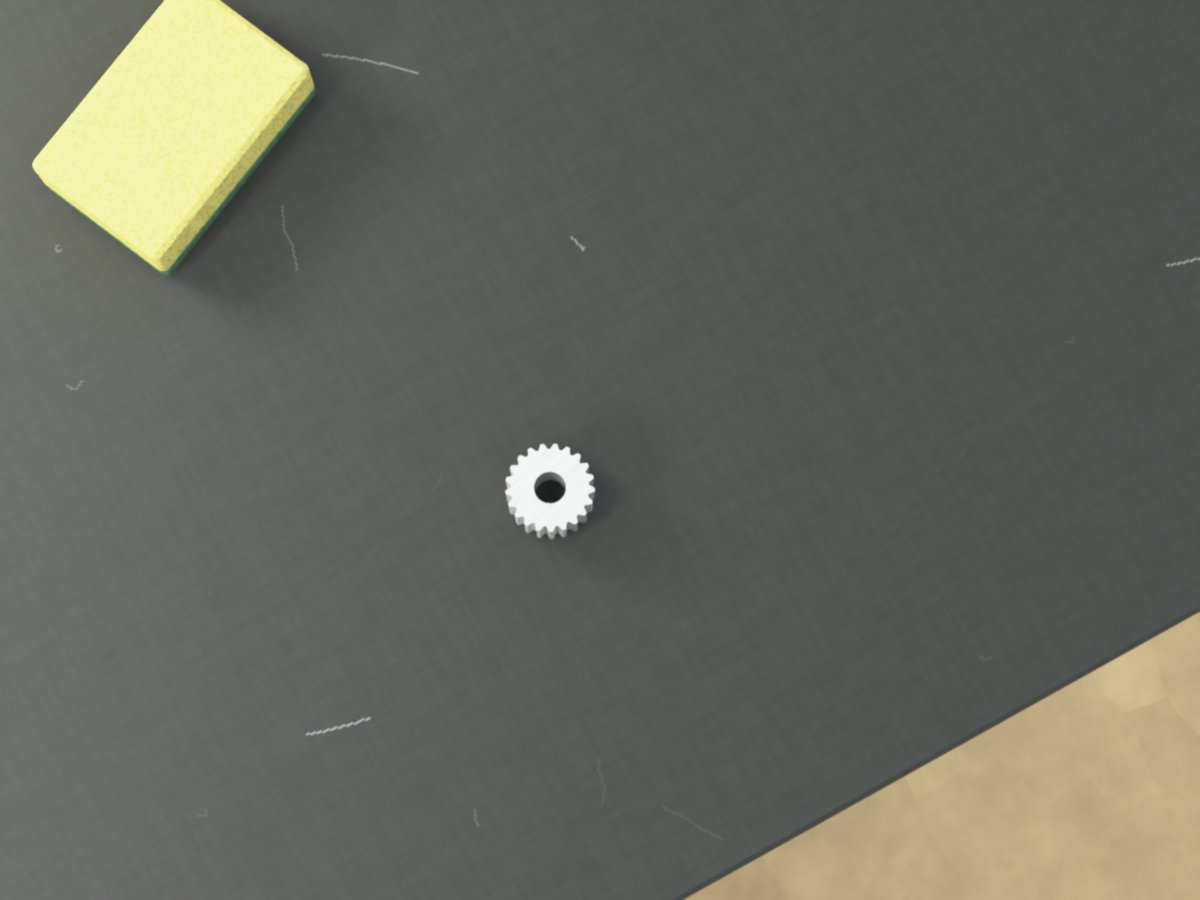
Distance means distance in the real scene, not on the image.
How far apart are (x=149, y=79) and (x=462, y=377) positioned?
0.152m

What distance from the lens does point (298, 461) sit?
989 mm

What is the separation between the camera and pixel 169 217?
974mm

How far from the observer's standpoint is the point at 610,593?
982 millimetres

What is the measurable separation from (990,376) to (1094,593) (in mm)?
85

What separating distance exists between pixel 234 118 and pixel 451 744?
233 millimetres

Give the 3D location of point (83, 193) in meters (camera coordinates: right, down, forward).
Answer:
(-0.181, -0.090, 0.975)

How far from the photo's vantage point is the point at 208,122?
0.980 meters

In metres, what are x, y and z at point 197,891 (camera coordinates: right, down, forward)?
(-0.140, 0.153, 0.965)

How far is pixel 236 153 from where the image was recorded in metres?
0.978

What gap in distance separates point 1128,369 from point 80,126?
38.2 centimetres

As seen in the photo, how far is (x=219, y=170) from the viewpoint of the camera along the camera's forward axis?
3.205 ft

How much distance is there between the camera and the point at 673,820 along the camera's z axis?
3.182ft

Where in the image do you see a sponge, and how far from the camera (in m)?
(175, 128), 0.979 m

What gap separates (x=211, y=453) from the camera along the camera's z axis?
3.247 feet
